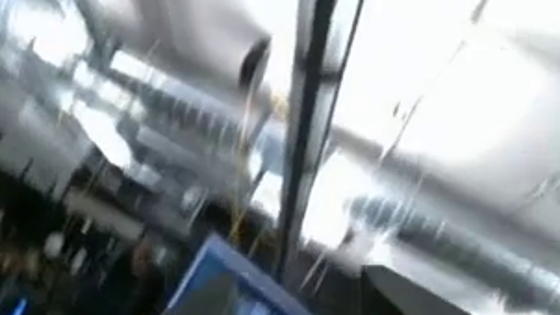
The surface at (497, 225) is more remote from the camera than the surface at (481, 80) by 1.2 m.
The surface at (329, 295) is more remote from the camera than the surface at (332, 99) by 2.5 m.
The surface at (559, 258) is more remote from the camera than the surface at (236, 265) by 3.1 m.
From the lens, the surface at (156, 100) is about 5.2 m away.
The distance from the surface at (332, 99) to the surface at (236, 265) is 1.3 m.
